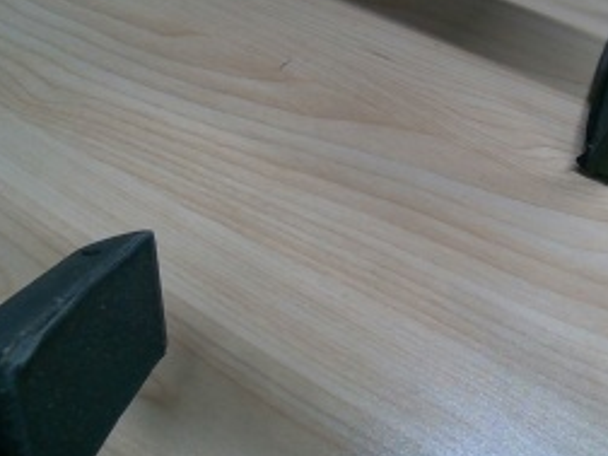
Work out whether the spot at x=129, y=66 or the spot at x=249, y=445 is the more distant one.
The spot at x=129, y=66 is further.

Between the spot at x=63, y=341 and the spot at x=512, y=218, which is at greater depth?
The spot at x=512, y=218 is further.

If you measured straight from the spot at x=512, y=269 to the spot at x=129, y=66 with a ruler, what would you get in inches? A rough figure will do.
Somewhere around 6 in.

